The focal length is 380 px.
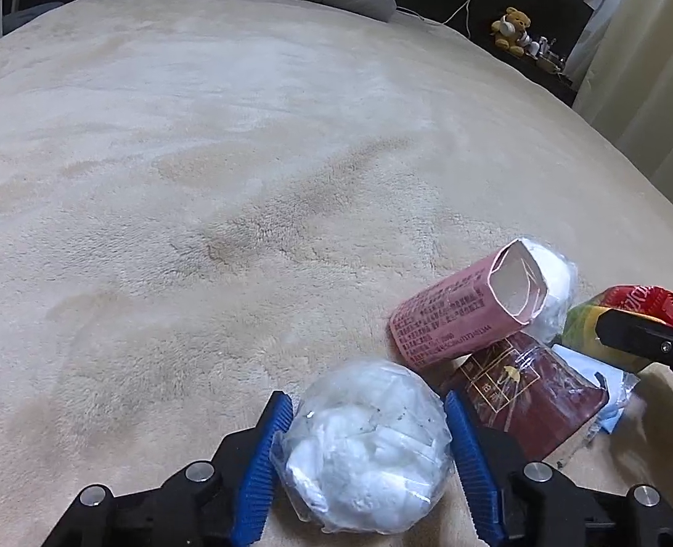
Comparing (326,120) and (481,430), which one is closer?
(481,430)

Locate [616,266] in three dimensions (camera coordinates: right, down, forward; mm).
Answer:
(245, -11, 269)

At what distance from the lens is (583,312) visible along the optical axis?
0.162 meters

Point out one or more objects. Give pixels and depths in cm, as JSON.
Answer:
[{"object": "white wad", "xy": [370, 457], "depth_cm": 8.1}, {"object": "bed", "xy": [135, 216], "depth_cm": 15.5}]

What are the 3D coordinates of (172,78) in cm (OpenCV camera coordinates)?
(-15.2, -17.9, 29.1)

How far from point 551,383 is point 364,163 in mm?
169

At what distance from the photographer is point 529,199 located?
0.291m

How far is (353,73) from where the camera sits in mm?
410

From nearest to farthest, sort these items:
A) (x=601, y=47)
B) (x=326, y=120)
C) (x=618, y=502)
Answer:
(x=618, y=502)
(x=326, y=120)
(x=601, y=47)

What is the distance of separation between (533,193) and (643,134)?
5.417 feet

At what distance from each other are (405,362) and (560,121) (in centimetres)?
77.4

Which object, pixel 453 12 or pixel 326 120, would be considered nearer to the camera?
pixel 326 120

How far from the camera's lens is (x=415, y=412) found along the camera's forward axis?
0.297 feet

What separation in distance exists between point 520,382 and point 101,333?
0.507 feet

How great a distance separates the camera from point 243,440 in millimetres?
89

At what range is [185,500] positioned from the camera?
64mm

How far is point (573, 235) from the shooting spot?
275mm

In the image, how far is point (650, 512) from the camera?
0.046 m
